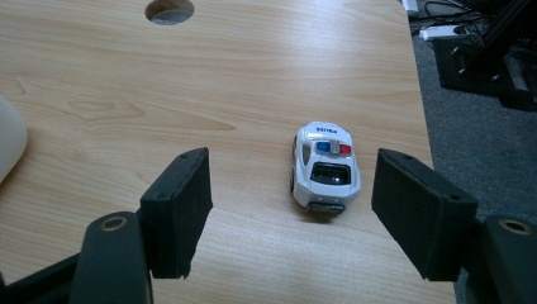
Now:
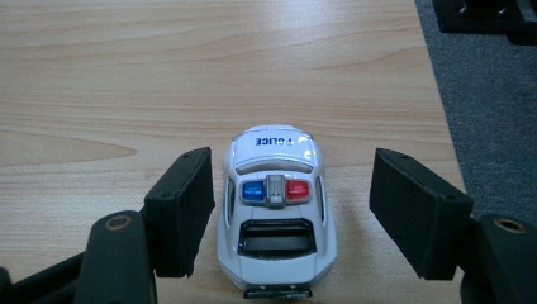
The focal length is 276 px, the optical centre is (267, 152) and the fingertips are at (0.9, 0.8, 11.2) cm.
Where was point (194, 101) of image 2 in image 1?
[271, 104]
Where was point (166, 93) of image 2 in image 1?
[253, 96]
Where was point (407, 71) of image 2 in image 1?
[406, 105]
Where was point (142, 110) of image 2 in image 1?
[237, 105]
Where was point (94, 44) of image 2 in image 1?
[205, 59]
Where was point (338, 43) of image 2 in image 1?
[364, 82]
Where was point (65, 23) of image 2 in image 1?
[184, 43]
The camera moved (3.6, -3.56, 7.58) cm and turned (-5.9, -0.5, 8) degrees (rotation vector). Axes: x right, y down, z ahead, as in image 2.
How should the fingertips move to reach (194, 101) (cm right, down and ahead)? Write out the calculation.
Same point in image 1: (271, 104)
Lens distortion: small
Without the rotation = (271, 104) rotated by (5.9, 0.5, -8) degrees = (265, 74)
Shift in x = 265 - 194 = 71 px
Pixels from centre = 265 - 267 = -2 px
Depth = (focal length × move right - pixels from centre × move ahead) / shift = (276 × 3.6 - (-2) × 7.58) / 71 = (993.6 - (-15.16)) / 71 = 1008.76 / 71 = 14.2 cm
Right of the camera = (x - centre x) × depth / focal length = (194 - 267) × 14.2 / 276 = -3.8 cm
Down from the camera = (y - centre y) × depth / focal length = (101 - 152) × 14.2 / 276 = -2.6 cm
Offset = (right, down, depth) - fingertips = (-3.8, -2.6, 14.2) - (0.9, 0.8, 11.2) = (-4.7, -3.4, 3.0) cm
Between the fingers? no
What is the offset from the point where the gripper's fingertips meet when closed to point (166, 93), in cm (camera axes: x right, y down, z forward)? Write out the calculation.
Same point in image 1: (253, 96)
Lens distortion: small
Without the rotation = (253, 96) rotated by (5.9, 0.5, -8) degrees = (245, 68)
Shift in x = 245 - 166 = 79 px
Pixels from centre = 245 - 267 = -22 px
Depth = (focal length × move right - pixels from centre × move ahead) / shift = (276 × 3.6 - (-22) × 7.58) / 79 = (993.6 - (-166.76)) / 79 = 1160.36 / 79 = 14.7 cm
Right of the camera = (x - centre x) × depth / focal length = (166 - 267) × 14.7 / 276 = -5.4 cm
Down from the camera = (y - centre y) × depth / focal length = (93 - 152) × 14.7 / 276 = -3.1 cm
Offset = (right, down, depth) - fingertips = (-5.4, -3.1, 14.7) - (0.9, 0.8, 11.2) = (-6.3, -3.9, 3.5) cm
Between the fingers? no
